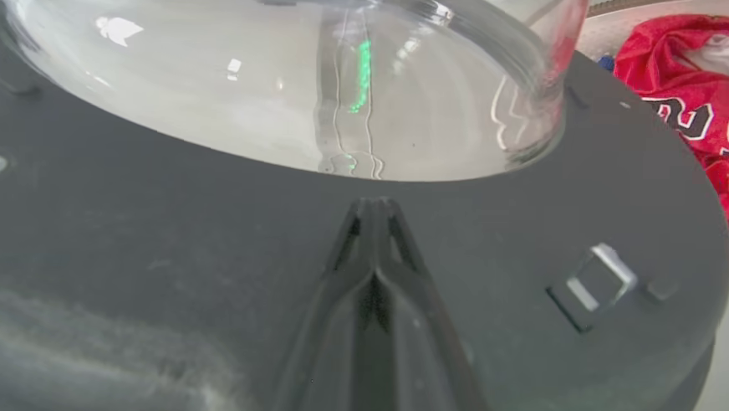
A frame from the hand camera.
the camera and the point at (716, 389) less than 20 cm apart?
No.
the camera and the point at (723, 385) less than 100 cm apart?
Yes.
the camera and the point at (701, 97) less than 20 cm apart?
No.
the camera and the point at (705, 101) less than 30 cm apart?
No.
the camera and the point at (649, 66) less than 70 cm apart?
Yes.
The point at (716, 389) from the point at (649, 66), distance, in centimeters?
About 39.5 cm.
